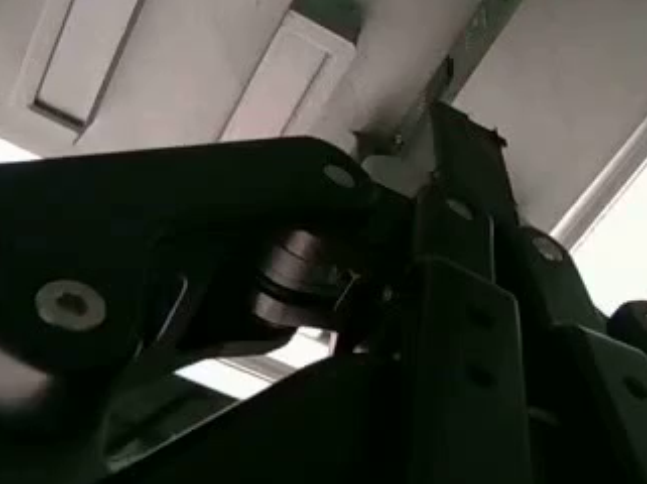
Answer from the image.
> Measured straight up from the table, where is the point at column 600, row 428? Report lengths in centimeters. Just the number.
12
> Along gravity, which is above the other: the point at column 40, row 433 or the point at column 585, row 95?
point at column 40, row 433
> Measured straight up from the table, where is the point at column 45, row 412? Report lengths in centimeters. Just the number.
13
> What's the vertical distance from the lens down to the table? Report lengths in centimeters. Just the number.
18
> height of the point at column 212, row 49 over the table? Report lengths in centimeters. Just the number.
0
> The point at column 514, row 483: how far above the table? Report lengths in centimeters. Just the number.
13
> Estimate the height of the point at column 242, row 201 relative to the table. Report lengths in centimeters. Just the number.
10
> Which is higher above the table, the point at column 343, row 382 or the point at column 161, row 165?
point at column 343, row 382
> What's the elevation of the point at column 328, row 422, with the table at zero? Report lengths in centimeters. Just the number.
13
